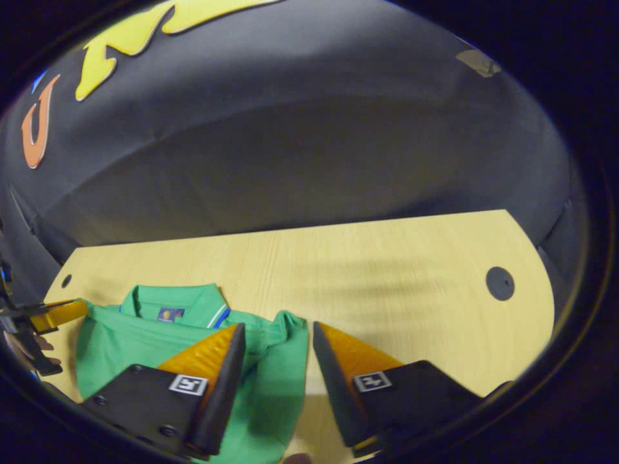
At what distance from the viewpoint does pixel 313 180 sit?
0.757 ft

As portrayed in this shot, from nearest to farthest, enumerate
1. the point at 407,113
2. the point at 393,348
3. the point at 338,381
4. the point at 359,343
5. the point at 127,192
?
1. the point at 338,381
2. the point at 359,343
3. the point at 393,348
4. the point at 407,113
5. the point at 127,192

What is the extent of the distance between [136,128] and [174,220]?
0.171 meters

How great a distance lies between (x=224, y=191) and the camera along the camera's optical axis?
23.5 cm

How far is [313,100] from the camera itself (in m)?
0.158

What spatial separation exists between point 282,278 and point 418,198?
21.4 cm

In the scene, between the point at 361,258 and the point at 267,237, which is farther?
the point at 267,237

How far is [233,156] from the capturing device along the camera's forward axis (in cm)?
20.0

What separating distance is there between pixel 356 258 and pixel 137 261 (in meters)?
0.350

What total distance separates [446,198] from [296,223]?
0.745 feet

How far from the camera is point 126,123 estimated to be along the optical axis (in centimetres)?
14.0

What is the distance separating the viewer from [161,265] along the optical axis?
0.825 feet

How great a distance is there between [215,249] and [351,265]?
18.6 cm

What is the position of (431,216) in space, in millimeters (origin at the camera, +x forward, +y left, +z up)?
(271, -185, 26)

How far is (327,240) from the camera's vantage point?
261mm

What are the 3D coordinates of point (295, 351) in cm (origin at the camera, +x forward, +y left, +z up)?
(15.1, 0.7, -11.6)

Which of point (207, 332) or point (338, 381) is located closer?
point (338, 381)

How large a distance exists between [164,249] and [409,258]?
36.1 centimetres

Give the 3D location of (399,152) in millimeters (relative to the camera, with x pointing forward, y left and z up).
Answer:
(202, -104, 100)

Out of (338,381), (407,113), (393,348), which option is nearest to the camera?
(338,381)

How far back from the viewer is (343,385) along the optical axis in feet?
0.214

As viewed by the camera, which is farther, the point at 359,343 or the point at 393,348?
the point at 393,348

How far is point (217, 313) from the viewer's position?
18.0 cm
